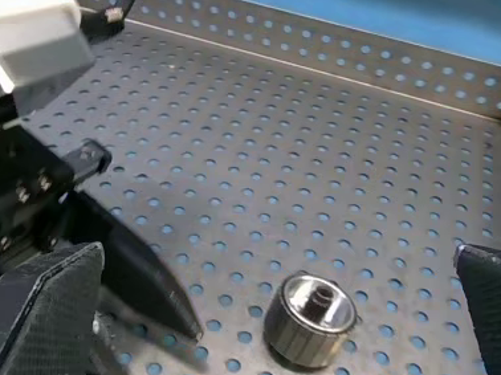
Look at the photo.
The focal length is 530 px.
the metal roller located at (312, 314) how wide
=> Best guess: 3 cm.
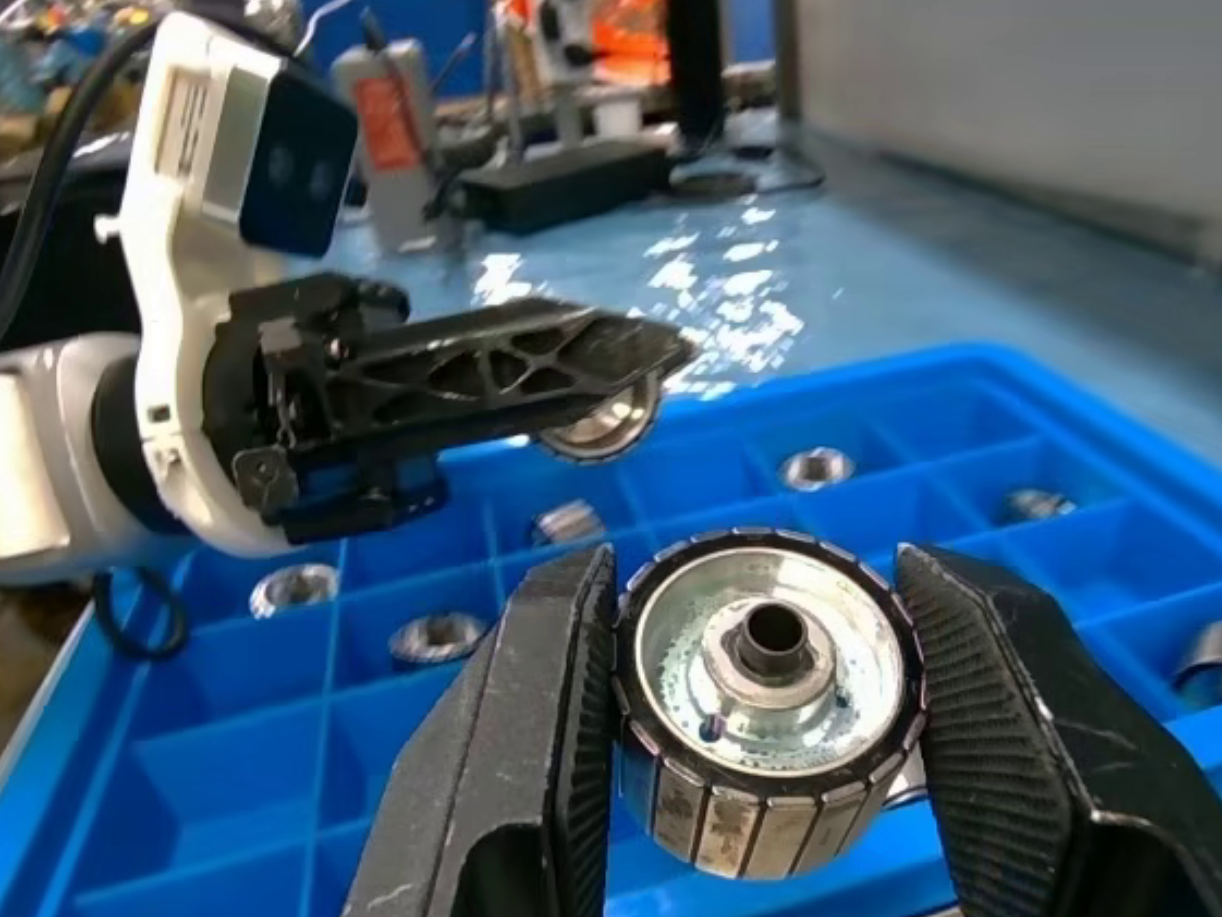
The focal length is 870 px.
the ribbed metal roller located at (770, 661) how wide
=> Best guess: 3 cm.
